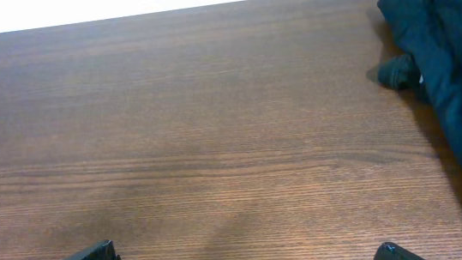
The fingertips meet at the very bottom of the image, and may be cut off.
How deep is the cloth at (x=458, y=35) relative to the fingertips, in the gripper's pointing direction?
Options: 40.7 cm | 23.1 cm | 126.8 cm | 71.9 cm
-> 23.1 cm
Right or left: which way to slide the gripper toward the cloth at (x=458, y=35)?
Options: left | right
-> right
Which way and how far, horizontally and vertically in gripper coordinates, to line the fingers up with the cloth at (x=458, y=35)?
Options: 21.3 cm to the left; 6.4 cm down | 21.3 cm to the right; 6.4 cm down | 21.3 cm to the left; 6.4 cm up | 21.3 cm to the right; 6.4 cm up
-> 21.3 cm to the right; 6.4 cm up
